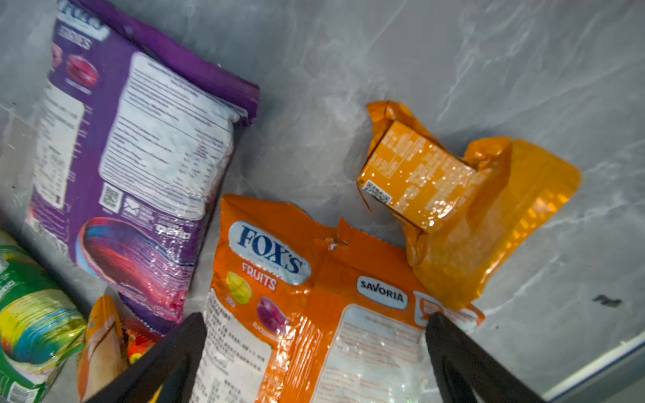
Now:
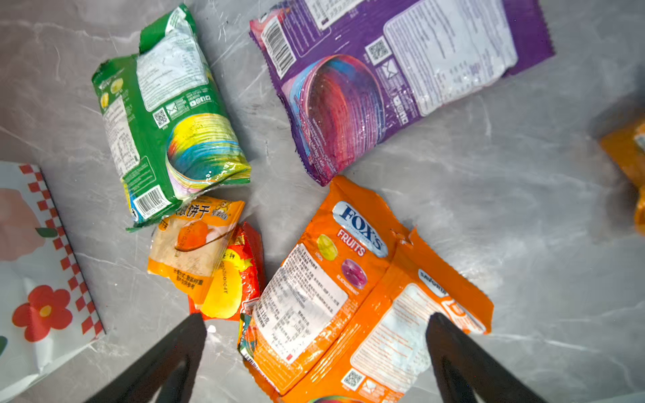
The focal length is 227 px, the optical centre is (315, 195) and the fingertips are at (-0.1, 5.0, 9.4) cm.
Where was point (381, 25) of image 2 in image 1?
[97, 173]
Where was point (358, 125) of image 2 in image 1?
[151, 270]
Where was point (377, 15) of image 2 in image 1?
[89, 166]
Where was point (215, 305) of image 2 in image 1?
out of view
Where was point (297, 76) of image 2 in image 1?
[78, 258]
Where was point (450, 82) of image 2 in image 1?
[190, 180]
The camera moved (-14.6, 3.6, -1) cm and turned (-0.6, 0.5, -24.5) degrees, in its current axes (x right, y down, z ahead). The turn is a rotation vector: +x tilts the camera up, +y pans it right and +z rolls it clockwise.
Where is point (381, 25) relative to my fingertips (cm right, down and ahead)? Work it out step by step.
In image 1: (97, 173)
Lens distortion: small
Corrected for the turn = (97, 173) rotated by (0.6, -0.5, 24.5) degrees = (122, 81)
Disparity in x = 122 - 381 = -259 px
Pixels from centre = 122 - 315 = -193 px
Depth = (focal length * move right - pixels from centre * move ahead) / disparity = (227 * (-14.6) - (-193) * (-1)) / (-259) = (-3314.2 - 193) / (-259) = -3507.2 / (-259) = 13.5 cm
Right of the camera ~ 4.0 cm
Down from the camera ~ -9.5 cm
Offset = (right, down, depth) - fingertips = (4.0, -9.5, 13.5) - (-0.1, 5.0, 9.4) = (4.1, -14.5, 4.1) cm
Between the fingers? no
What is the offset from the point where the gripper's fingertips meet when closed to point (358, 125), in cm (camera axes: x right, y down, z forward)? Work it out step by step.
In image 1: (151, 270)
Lens distortion: small
Corrected for the turn = (151, 270) rotated by (0.6, -0.5, 24.5) degrees = (132, 193)
Disparity in x = 132 - 358 = -226 px
Pixels from centre = 132 - 315 = -183 px
Depth = (focal length * move right - pixels from centre * move ahead) / disparity = (227 * (-14.6) - (-183) * (-1)) / (-226) = (-3314.2 - 183) / (-226) = -3497.2 / (-226) = 15.5 cm
Right of the camera ~ 3.0 cm
Down from the camera ~ -4.4 cm
Offset = (right, down, depth) - fingertips = (3.0, -4.4, 15.5) - (-0.1, 5.0, 9.4) = (3.1, -9.4, 6.1) cm
Between the fingers? no
